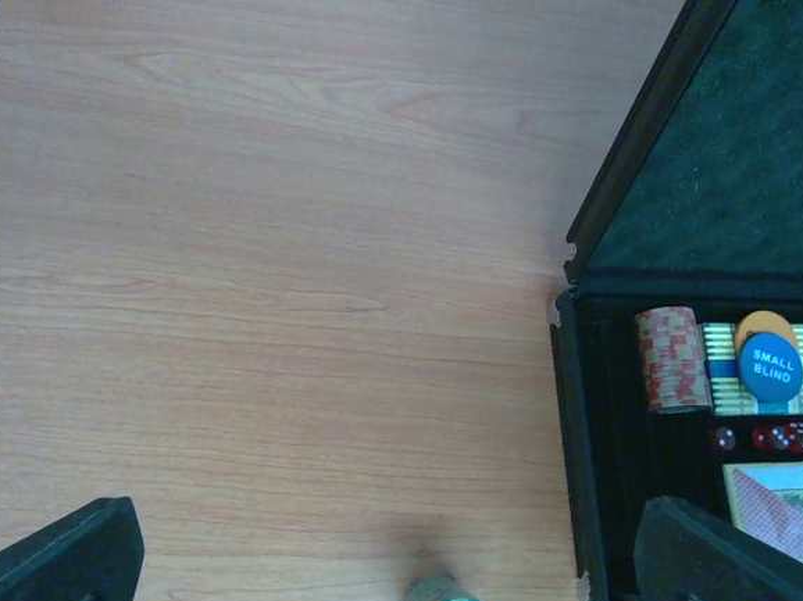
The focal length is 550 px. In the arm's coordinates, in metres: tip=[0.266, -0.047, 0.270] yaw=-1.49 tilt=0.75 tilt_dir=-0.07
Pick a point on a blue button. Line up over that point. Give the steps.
Blue button: at (771, 371)
Where the gripper would land: (330, 515)
Gap right in the picture ~ 0.296 m
Gap up in the picture ~ 0.092 m
Picture right, in the arm's axes = (cos(yaw), sin(yaw)) = (cos(-1.49), sin(-1.49)) = (0.081, -0.997)
Picture up, in the arm's axes = (-sin(yaw), cos(yaw)) = (0.997, 0.081)
Move = gap right * picture right + gap up * picture up = 0.296 * (0.081, -0.997) + 0.092 * (0.997, 0.081) = (0.116, -0.288) m
New position = tip + move = (0.266, -0.047) + (0.116, -0.288) = (0.382, -0.335) m
Distance to move = sqrt(0.116**2 + (-0.288)**2) = 0.310 m
Lined up to begin with (within 0.02 m)? 0.310 >= 0.02, so no
